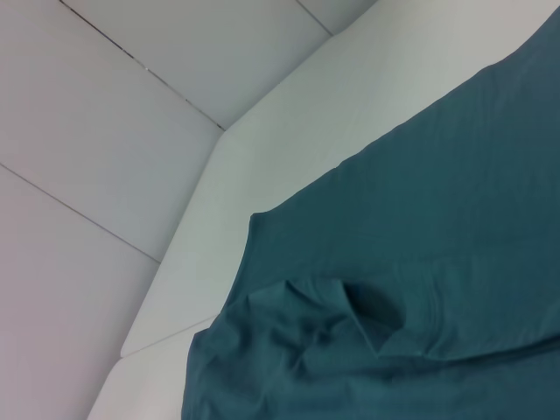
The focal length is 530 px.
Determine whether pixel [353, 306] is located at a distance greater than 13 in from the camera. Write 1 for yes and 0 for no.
1
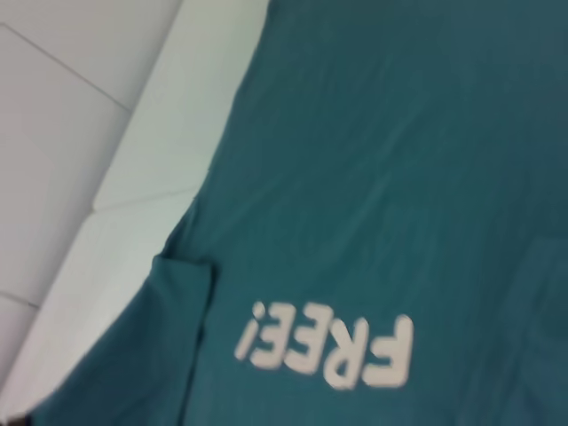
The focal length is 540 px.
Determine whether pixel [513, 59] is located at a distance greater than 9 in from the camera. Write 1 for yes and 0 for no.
1
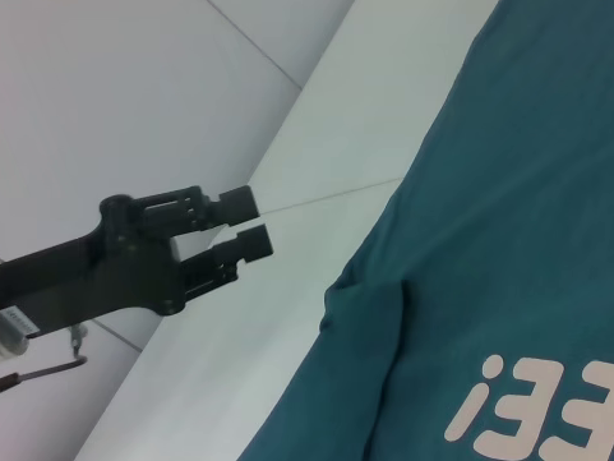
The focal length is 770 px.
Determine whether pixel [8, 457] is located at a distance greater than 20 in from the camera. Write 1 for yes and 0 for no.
1
